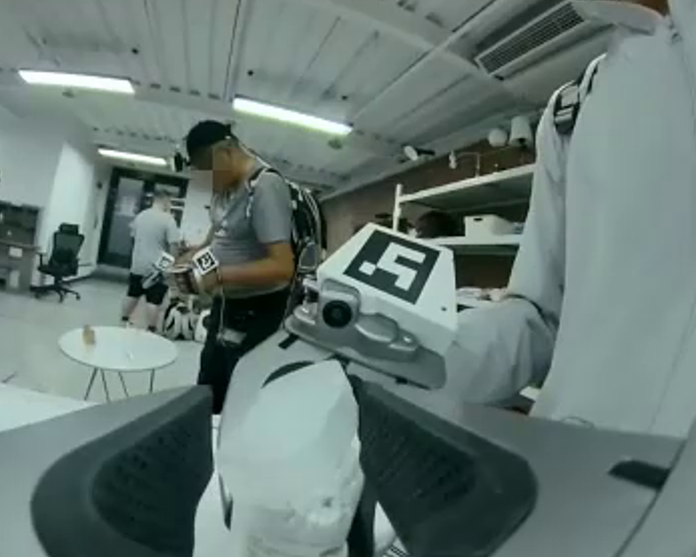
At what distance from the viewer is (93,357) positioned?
0.955m

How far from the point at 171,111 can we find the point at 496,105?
168.33 inches

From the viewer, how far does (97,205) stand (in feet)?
15.075

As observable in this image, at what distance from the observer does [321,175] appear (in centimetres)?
607.5

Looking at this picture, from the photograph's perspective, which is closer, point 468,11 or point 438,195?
point 468,11

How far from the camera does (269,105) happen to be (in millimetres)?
2711

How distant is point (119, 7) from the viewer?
4.795 feet

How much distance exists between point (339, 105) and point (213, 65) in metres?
1.569

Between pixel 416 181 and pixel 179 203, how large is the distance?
4.429 metres

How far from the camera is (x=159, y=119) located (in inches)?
145.94

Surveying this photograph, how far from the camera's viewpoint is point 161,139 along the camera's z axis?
4532 mm

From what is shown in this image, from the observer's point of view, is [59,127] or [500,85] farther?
[59,127]

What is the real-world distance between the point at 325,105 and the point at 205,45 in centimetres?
163.0

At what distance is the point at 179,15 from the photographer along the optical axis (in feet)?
5.630

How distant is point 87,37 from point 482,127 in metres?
4.459

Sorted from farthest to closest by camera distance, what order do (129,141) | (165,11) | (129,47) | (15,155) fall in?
(129,141)
(15,155)
(129,47)
(165,11)

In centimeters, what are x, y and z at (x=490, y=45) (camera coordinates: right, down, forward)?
(114.0, -166.9, 183.7)

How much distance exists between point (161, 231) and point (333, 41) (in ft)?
9.106

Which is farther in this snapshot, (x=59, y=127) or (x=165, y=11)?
(x=59, y=127)

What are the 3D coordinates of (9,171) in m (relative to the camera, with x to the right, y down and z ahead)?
(-5.081, -1.497, 2.679)

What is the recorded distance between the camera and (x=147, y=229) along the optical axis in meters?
3.022

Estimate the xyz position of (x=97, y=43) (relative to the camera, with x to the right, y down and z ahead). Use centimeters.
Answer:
(-243.8, -235.4, 183.8)

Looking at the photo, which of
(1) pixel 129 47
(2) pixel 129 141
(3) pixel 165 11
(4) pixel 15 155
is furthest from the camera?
(2) pixel 129 141
